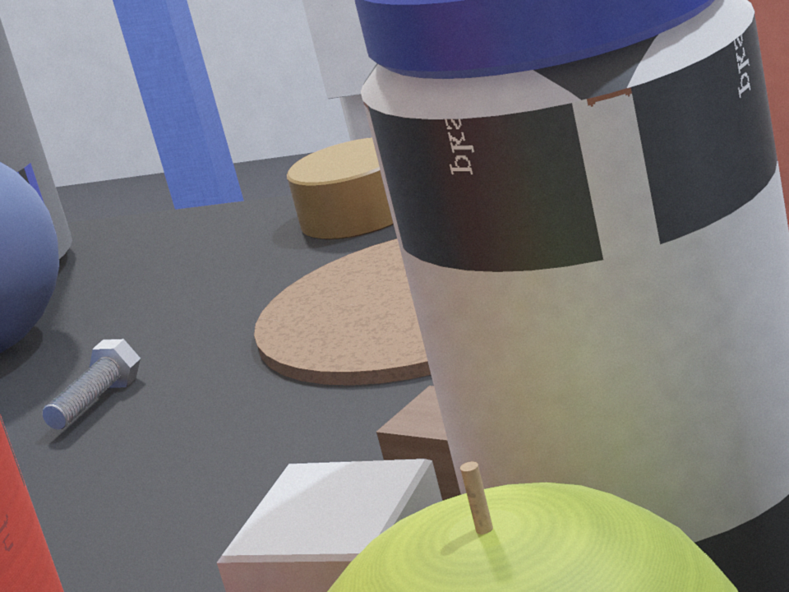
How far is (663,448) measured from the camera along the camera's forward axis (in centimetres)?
28.4

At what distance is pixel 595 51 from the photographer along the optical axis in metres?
0.26

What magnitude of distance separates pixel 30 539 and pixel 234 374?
25.2 cm

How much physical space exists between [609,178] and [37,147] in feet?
1.16

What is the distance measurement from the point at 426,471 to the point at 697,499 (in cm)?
6.1

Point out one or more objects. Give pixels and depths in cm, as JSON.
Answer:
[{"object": "cylinder", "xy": [340, 191], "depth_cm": 54.8}]

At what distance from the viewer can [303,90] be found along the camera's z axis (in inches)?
129.55

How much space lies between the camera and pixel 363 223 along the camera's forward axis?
55.2 cm

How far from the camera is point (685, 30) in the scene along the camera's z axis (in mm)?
268

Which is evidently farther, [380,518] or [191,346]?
[191,346]

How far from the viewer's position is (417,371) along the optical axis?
0.44 meters

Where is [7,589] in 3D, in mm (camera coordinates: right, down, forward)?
(-49, 37, 215)

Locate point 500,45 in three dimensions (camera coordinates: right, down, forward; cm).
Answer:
(1.6, -3.8, 26.2)

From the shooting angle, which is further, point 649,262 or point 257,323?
point 257,323

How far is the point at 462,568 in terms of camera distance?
9.08 inches

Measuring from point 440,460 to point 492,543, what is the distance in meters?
0.13

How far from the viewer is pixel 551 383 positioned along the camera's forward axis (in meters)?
0.28

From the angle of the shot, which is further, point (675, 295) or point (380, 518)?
point (380, 518)
